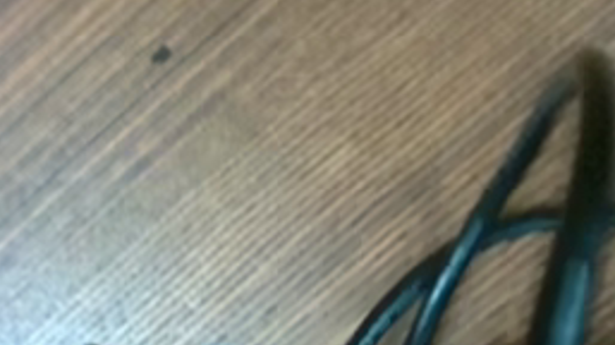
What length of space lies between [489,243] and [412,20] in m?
0.056

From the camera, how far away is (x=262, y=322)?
191mm

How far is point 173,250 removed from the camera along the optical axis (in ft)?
0.642

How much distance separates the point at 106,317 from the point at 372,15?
0.098 metres

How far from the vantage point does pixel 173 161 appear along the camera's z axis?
19.6cm

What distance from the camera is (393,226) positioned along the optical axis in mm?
184

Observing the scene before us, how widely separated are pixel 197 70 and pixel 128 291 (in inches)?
2.21

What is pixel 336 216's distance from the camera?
0.613 feet

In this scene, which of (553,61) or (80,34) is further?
(80,34)

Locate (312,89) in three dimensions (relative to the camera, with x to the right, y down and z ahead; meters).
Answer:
(0.002, -0.020, 0.188)

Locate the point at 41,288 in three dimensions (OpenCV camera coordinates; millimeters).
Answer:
(-64, 28, 203)

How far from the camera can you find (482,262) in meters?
0.179

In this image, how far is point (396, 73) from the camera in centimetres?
18.4

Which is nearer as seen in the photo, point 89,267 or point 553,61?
point 553,61

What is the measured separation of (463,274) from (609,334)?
37 mm

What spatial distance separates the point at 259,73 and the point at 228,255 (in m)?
0.044

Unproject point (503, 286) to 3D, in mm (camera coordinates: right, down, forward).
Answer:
(46, 27, 178)

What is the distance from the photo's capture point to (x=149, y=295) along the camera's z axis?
0.646ft

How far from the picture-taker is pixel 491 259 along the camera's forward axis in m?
0.178

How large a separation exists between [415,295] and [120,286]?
0.072 metres
